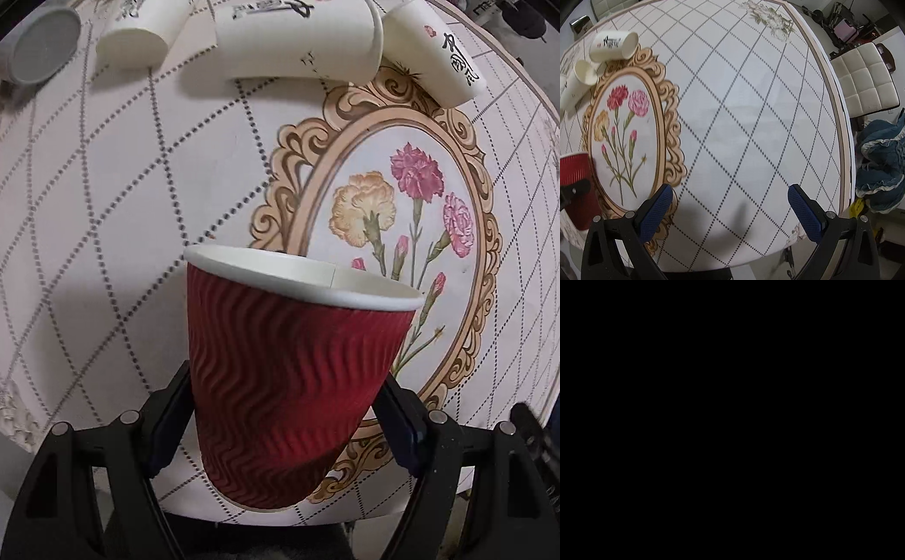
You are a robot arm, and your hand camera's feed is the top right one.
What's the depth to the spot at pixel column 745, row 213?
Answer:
18.4 centimetres
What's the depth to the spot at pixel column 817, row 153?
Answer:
21.9 centimetres
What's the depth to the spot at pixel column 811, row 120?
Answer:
22.3 centimetres
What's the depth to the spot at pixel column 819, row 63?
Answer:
25.0 centimetres
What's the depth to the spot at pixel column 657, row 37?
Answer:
18.3 centimetres
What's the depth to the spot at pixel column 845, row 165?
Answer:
23.4 centimetres
